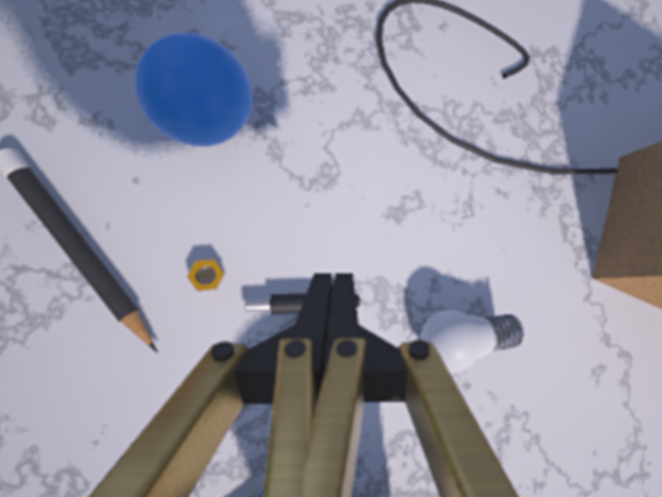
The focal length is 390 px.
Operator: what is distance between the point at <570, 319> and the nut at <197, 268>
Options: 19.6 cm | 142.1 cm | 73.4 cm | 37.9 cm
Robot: 19.6 cm
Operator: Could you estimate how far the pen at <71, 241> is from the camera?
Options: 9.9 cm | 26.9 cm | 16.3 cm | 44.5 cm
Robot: 16.3 cm
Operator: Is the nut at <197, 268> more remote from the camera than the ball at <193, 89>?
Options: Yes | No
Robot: Yes
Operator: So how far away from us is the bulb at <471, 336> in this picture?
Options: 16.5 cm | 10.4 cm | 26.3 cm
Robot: 16.5 cm
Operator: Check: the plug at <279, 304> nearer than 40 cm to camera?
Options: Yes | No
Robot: Yes
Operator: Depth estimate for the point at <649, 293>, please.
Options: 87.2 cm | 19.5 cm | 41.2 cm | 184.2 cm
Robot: 19.5 cm
